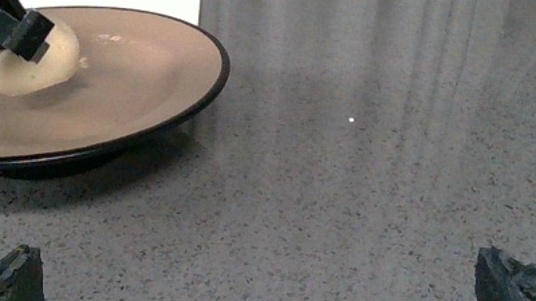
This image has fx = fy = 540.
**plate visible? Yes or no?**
yes

